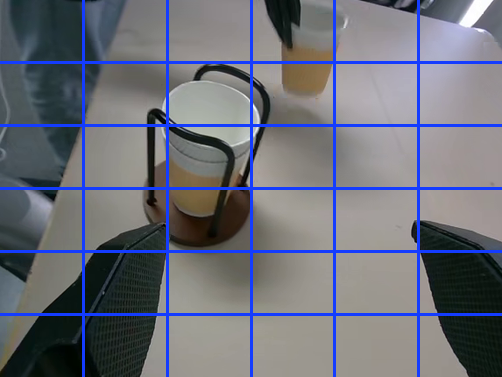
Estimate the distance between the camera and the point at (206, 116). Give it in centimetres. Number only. 27.2
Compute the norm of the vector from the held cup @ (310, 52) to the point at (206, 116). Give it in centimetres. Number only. 17.2
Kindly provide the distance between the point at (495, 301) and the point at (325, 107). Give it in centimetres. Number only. 42.8
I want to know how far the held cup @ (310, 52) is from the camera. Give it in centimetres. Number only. 37.8
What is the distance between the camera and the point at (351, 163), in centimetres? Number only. 41.3
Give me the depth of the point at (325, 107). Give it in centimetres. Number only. 47.0
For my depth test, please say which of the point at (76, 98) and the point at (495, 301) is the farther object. point at (76, 98)
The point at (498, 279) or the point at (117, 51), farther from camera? point at (117, 51)
